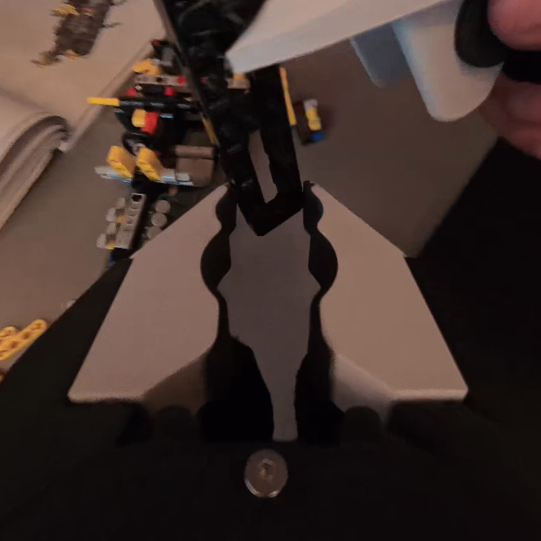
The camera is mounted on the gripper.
Between the spot at pixel [7, 530] and the spot at pixel [260, 402], the greater distance from the camera belongs to the spot at pixel [260, 402].
Between the spot at pixel [64, 70] and the spot at pixel [34, 314], the greater distance from the camera belongs to the spot at pixel [64, 70].
Between the spot at pixel [220, 373] and the spot at pixel [21, 41], the greater distance from the camera belongs to the spot at pixel [21, 41].
A string stretched from the spot at pixel [392, 177] to the spot at pixel [260, 402] would measure 0.161 meters.
distance from the spot at pixel [64, 70] to the spot at pixel [21, 41] is roughly 0.063 meters
The direct distance between the spot at pixel [220, 373] and the spot at pixel [34, 314] works out to 0.205 meters.
From where the picture was taken, the spot at pixel [392, 177] is about 0.236 meters away.
